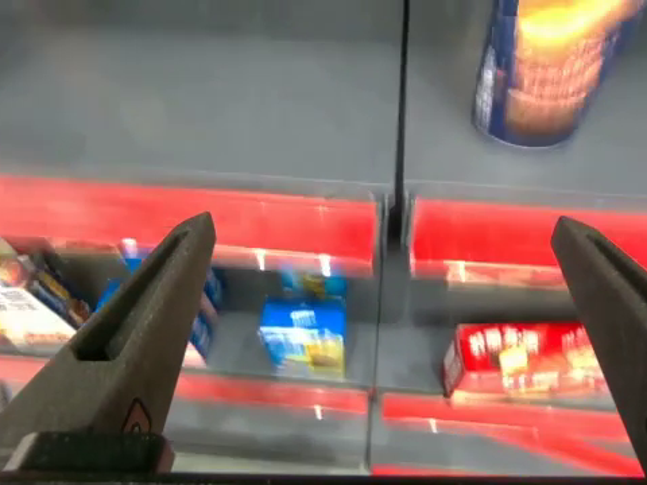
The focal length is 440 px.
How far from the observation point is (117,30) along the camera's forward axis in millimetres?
357

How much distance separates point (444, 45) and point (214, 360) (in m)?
0.50

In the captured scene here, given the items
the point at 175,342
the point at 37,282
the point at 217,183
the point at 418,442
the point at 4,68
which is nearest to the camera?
the point at 175,342

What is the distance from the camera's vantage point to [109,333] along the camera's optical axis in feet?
0.28

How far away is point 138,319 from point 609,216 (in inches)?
9.86

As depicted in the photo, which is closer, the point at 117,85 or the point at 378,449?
the point at 117,85

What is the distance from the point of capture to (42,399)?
2.78 inches

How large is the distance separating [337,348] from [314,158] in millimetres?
321

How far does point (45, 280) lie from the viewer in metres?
0.57

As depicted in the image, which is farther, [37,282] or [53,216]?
[37,282]

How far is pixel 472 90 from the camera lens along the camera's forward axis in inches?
11.49

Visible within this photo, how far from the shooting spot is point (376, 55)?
321mm

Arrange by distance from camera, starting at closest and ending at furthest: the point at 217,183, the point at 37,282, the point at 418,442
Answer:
the point at 217,183, the point at 37,282, the point at 418,442

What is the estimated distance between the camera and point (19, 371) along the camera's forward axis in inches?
25.97

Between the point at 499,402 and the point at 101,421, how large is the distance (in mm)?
589

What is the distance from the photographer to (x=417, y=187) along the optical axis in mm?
256

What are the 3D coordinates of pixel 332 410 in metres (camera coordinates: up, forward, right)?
(-0.229, 0.600, 0.013)

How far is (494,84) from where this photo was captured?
0.783ft

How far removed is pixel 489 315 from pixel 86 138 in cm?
54.2

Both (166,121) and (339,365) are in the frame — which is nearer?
(166,121)

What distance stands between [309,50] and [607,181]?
223 mm

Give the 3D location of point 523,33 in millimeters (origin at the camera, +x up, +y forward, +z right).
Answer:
(103, 207, 98)

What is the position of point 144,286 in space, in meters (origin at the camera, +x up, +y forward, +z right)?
(-0.009, 0.096, -0.038)
